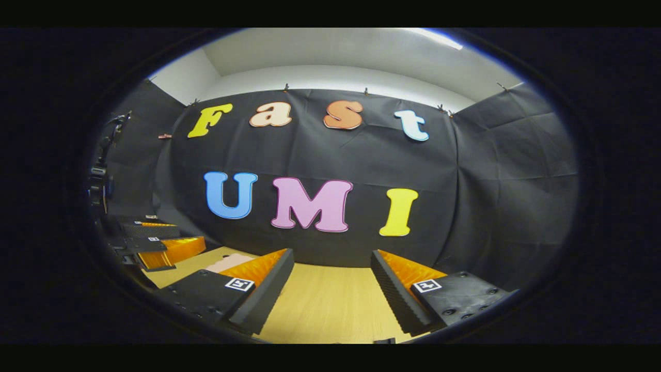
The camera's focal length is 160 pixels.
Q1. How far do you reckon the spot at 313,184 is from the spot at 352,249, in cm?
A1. 38.5 centimetres

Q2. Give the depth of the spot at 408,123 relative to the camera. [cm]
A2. 64.2 centimetres

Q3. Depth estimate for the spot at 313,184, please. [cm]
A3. 66.5 centimetres

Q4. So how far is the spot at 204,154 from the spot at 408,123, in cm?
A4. 116.4 centimetres

